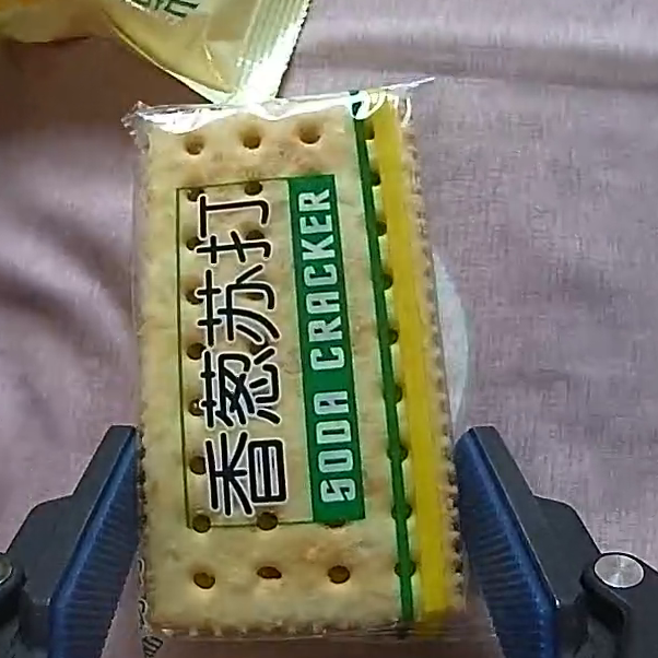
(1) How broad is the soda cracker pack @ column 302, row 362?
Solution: About 5.2 centimetres
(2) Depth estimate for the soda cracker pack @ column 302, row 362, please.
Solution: About 11.3 centimetres
